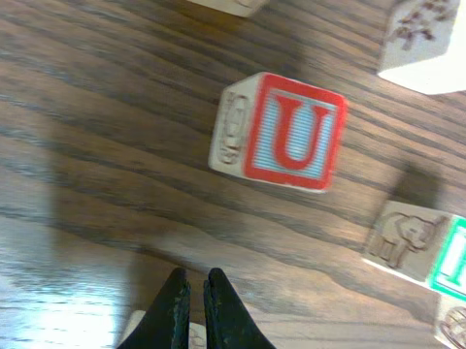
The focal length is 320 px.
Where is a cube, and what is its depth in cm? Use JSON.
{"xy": [282, 115], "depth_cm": 8.8}
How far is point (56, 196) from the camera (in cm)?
10.3
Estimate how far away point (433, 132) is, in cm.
14.1
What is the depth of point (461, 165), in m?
0.148
